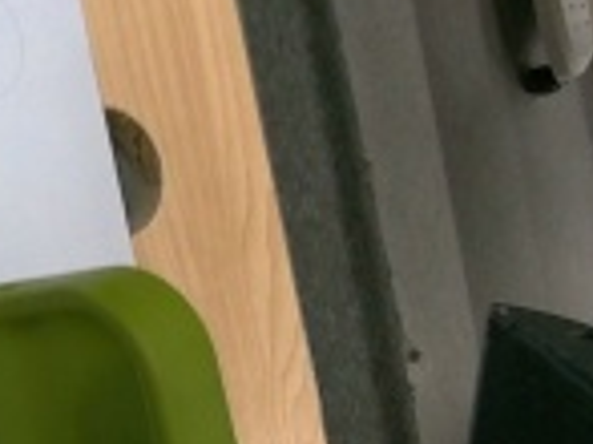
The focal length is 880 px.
Depth to the spot at pixel (324, 143), please. (in feet) Reply in plain English.
The camera sees the spot at pixel (324, 143) at a depth of 4.6 ft.
Assess if the spot at pixel (570, 272) is at a larger distance from the camera than the spot at pixel (272, 102).
yes
The spot at pixel (235, 264) is how far from the camera? (in feet) Reply in plain English.
The distance from the camera to the spot at pixel (235, 264) is 1.2 ft.
Calculate the distance from the spot at pixel (570, 272) to the spot at pixel (235, 264). (in feet) Reply in plain English.
From the spot at pixel (570, 272) to the spot at pixel (235, 264) it is 5.3 ft.
